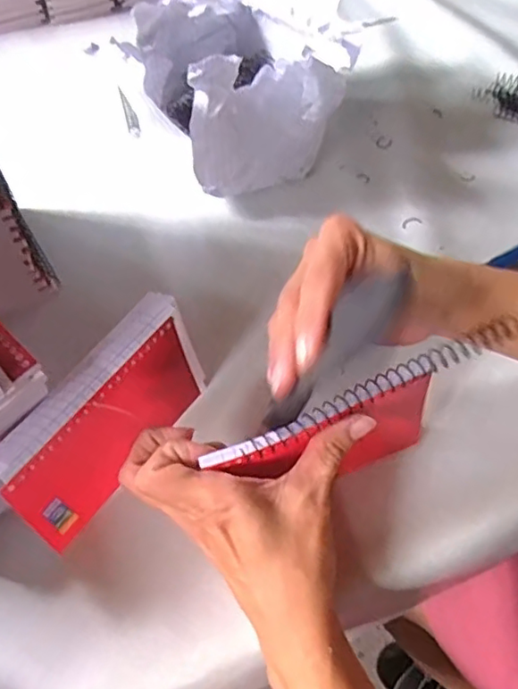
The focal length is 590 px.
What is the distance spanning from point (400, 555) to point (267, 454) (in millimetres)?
103

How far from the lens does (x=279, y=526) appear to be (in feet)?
0.943

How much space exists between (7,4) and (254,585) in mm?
760

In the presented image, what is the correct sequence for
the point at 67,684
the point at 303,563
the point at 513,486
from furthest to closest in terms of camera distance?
the point at 513,486
the point at 67,684
the point at 303,563

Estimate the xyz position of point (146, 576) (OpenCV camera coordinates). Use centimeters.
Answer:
(-6.5, 13.2, 34.3)

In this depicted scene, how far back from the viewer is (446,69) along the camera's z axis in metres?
0.629

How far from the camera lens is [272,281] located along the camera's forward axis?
0.469 metres

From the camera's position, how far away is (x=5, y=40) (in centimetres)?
72.2

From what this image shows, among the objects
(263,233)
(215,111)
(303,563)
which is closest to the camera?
(303,563)

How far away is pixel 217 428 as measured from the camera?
1.318ft

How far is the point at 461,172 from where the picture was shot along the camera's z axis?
0.525 metres

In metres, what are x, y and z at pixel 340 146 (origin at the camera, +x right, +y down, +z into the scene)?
(0.077, -0.186, 0.545)

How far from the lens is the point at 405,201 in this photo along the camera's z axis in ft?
1.650

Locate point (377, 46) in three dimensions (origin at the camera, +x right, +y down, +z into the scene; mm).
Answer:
(135, -340, 655)

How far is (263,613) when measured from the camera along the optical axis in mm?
284

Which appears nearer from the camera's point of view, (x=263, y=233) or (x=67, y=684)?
(x=67, y=684)

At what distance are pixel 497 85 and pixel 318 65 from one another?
0.238 m

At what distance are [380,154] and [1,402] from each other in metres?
0.406

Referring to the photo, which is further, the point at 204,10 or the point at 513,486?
the point at 204,10

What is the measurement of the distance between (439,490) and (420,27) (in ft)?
1.833

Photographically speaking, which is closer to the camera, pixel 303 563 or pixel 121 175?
pixel 303 563

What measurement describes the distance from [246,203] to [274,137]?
6.2 cm

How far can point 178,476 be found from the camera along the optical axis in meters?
0.285
